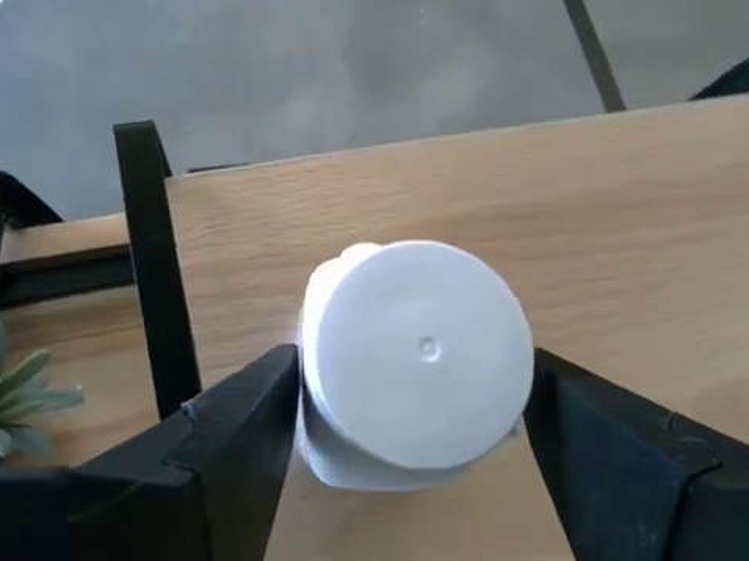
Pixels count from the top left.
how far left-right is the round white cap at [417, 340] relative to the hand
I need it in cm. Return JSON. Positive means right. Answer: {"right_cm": -0.3}
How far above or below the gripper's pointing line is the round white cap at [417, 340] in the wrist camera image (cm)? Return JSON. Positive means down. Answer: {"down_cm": -1.7}
